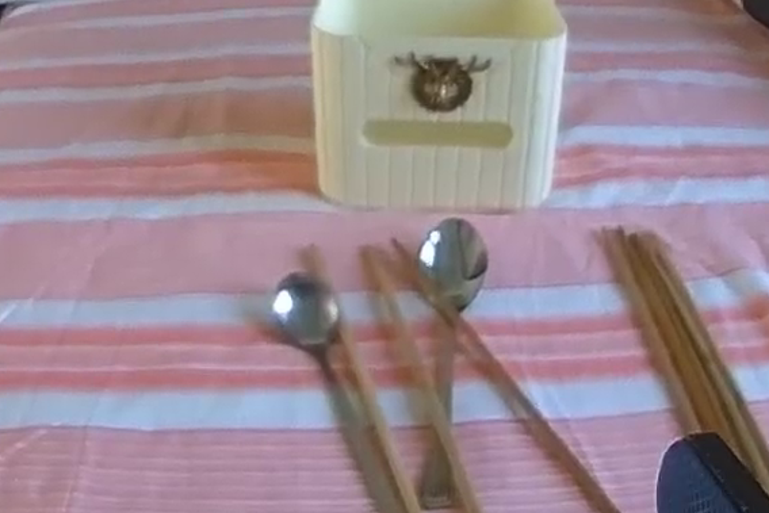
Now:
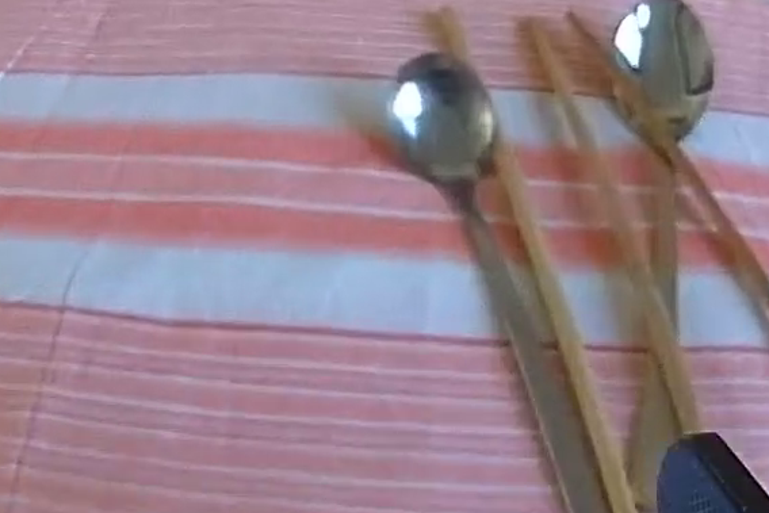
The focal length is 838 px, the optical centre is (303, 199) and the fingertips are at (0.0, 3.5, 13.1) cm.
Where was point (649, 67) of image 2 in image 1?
[440, 266]
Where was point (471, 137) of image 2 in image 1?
[322, 319]
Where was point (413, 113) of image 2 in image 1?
[286, 308]
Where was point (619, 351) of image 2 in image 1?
[413, 429]
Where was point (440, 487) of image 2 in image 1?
[305, 503]
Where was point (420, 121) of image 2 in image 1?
[290, 312]
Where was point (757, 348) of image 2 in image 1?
[505, 420]
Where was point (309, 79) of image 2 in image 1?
[226, 295]
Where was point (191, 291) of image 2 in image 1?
[162, 416]
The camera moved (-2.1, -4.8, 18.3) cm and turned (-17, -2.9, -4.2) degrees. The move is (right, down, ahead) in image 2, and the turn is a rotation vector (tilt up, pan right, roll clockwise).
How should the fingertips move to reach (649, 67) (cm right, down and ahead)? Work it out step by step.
Match in image 1: (440, 266)
Lens distortion: too large to triangulate
Depth by eye ≈ 28.9 cm
Right of the camera ≈ 12.8 cm
Down from the camera ≈ -4.9 cm
From the fingertips = (right, down, depth) − fingertips = (12.8, -4.9, 28.9) − (0.0, 3.5, 13.1) = (12.8, -8.4, 15.8) cm
Would the fingertips close on that exact spot? no
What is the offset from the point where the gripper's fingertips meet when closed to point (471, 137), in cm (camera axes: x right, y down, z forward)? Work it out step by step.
Match in image 1: (322, 319)
Lens distortion: small
With the camera's turn undone = (322, 319) rotated by (17, 2.9, 4.2) degrees = (365, 71)
Parallax in x = 365 − 471 = -106 px
Pixels from centre = 365 − 303 = 62 px
Depth = (focal length × move right − pixels from centre × move ahead) / parallax = (838 × (-2.1) − 62 × 18.3) / (-106) = (-1759.8 − 1134.6) / (-106) = -2894.4 / (-106) = 27.3 cm
Right of the camera ≈ 5.6 cm
Down from the camera ≈ -2.1 cm
From the fingertips = (right, down, depth) − fingertips = (5.6, -2.1, 27.3) − (0.0, 3.5, 13.1) = (5.6, -5.6, 14.2) cm
Would the fingertips close on that exact spot? no
